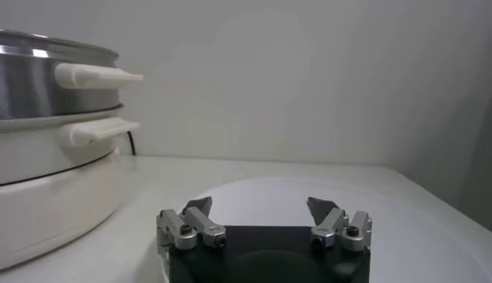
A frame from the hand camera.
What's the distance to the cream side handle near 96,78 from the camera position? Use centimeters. Around 25.0cm
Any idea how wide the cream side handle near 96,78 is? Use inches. Around 0.9in
